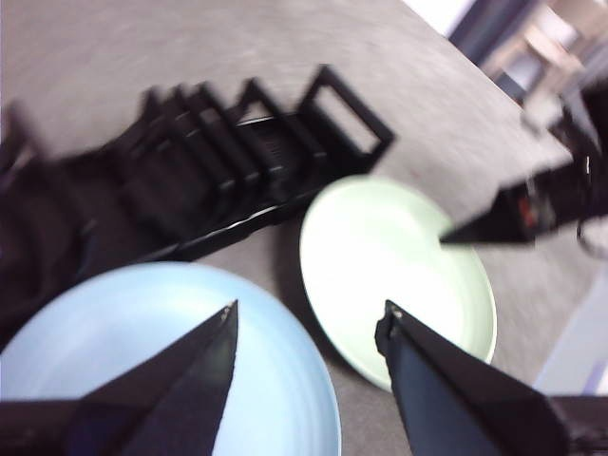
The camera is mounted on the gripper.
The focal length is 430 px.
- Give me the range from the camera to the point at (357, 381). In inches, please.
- roughly 13.2 in
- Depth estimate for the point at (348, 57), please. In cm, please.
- roughly 67.3 cm
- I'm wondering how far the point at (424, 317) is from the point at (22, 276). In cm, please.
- roughly 31.4 cm
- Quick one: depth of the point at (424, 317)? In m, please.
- roughly 0.398 m
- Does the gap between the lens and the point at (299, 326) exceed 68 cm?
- no
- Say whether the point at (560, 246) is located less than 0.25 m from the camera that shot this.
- no
